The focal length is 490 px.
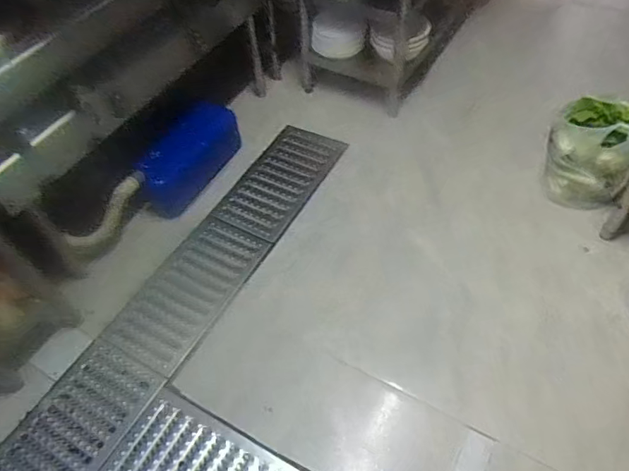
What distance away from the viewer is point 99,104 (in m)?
1.500

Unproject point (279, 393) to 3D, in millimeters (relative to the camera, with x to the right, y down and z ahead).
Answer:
(-97, 443, 1362)

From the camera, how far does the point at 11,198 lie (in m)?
1.328

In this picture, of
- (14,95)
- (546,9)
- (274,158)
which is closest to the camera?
(14,95)

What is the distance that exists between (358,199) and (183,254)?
656mm

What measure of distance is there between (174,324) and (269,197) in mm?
570

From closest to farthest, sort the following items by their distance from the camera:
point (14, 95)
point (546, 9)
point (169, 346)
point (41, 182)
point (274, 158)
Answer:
point (14, 95) < point (41, 182) < point (169, 346) < point (274, 158) < point (546, 9)

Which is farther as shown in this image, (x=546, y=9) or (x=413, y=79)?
(x=546, y=9)

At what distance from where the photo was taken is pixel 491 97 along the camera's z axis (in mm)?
1874

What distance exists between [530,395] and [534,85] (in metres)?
1.272

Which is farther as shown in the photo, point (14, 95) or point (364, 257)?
point (364, 257)

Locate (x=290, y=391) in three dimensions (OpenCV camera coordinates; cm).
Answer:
(-6.7, 43.8, 136.4)

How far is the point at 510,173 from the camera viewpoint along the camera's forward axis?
166.4 centimetres

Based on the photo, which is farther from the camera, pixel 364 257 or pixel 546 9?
pixel 546 9

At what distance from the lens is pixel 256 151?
1952mm

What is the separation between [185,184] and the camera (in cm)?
176.2

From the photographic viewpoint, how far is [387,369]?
4.551ft

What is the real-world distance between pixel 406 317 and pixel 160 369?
30.04 inches

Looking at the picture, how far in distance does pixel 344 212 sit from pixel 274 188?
295 millimetres

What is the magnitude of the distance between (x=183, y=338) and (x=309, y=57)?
49.24 inches

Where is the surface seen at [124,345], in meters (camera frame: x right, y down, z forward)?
(-0.609, 0.354, 1.562)

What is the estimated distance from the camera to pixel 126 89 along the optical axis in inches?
62.49

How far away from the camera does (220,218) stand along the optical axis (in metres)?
1.754
